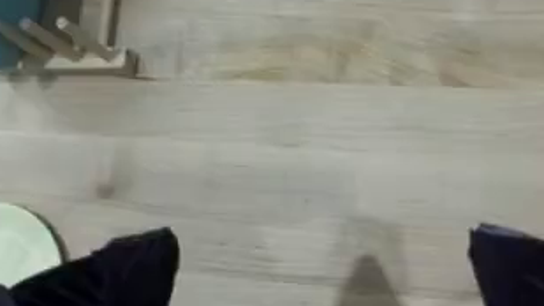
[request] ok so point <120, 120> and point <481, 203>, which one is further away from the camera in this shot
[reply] Point <120, 120> lies farther out.
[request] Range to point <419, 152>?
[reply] Depth: 16.3 in.
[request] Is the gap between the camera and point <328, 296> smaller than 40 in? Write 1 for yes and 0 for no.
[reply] 1
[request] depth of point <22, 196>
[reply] It's about 19.1 in away.
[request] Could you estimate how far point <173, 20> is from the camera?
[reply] I'd estimate 19.1 in.
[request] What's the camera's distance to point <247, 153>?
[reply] Around 17.6 in.
